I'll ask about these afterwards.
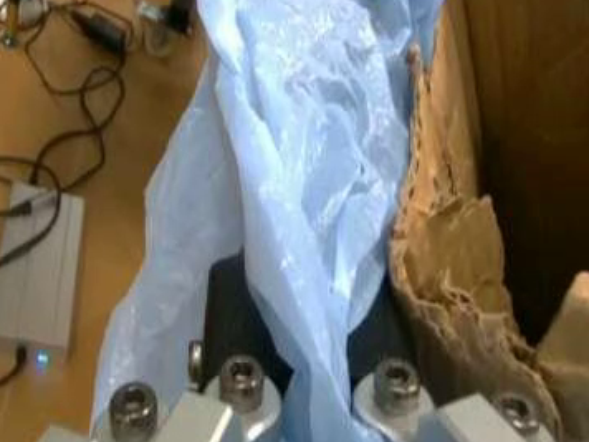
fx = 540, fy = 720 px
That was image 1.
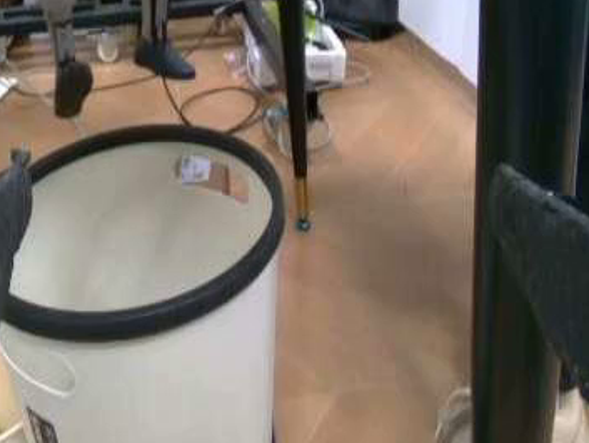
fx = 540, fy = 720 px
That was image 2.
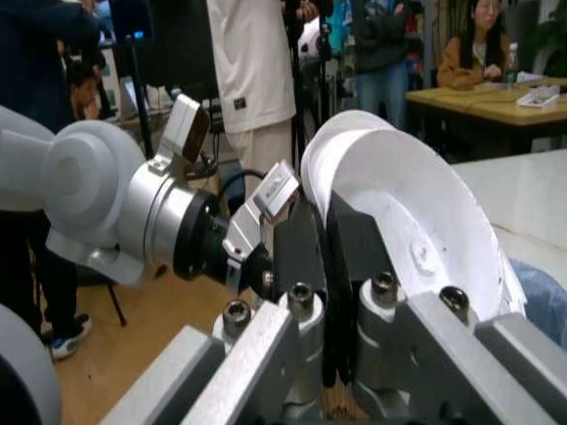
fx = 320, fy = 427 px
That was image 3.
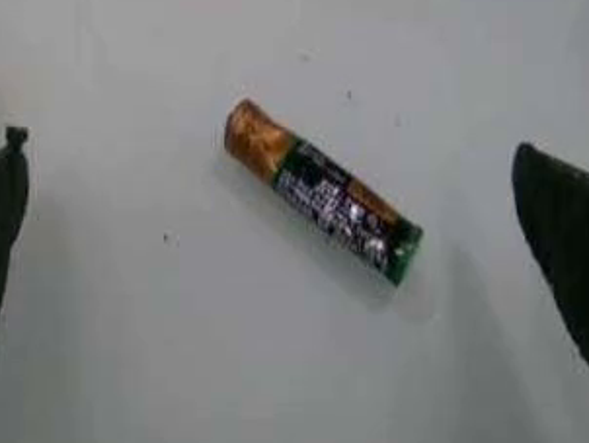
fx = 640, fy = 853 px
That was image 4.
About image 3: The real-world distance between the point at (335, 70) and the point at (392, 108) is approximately 175.7 cm.
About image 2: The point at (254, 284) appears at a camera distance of 34.8 cm.
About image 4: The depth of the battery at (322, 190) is 13.3 cm.
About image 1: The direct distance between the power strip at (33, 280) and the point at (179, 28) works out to 67.0 cm.
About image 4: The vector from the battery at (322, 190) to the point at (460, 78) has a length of 6.3 cm.
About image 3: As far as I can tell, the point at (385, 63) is 231.0 cm from the camera.
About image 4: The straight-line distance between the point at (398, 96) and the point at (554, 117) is 4.0 cm.
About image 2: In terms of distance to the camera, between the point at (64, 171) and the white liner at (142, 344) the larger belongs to the point at (64, 171).
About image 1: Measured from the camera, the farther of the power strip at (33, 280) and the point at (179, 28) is the point at (179, 28).
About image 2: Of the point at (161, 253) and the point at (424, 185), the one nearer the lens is the point at (161, 253).
